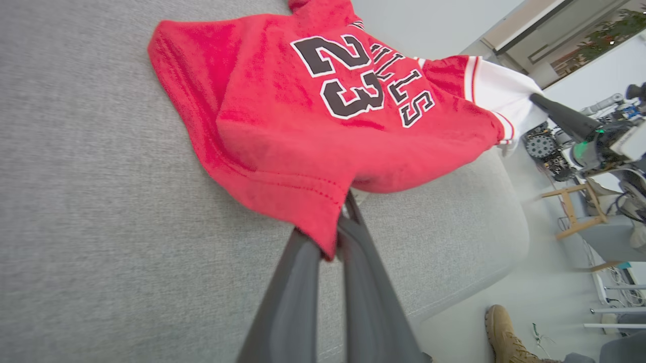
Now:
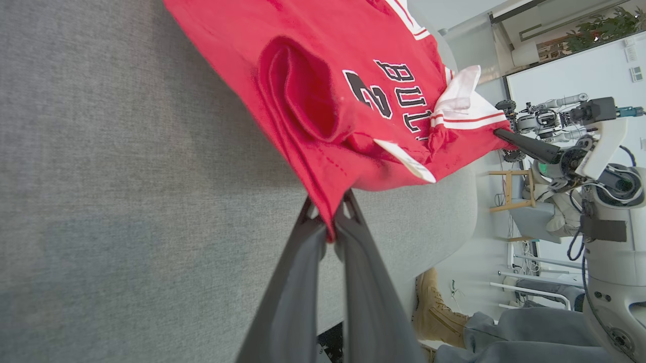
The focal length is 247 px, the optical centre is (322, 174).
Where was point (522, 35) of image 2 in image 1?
[531, 59]
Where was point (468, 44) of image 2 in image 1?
hidden
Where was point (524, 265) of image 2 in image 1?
[622, 298]
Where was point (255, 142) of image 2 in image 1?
hidden
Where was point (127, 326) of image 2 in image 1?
[131, 290]
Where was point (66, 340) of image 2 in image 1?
[74, 295]
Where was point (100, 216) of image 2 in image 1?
[115, 185]
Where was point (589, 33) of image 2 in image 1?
[601, 40]
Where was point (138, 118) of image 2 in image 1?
[151, 114]
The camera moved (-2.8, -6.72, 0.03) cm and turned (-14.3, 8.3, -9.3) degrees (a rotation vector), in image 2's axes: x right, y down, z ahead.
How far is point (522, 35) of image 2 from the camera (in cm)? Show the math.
Same point in image 1: (531, 59)
Lens distortion: too large to triangulate
Depth ≈ 336.2 cm
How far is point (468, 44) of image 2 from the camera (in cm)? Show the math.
Same point in image 1: hidden, so can't triangulate
Depth ≈ 243.9 cm
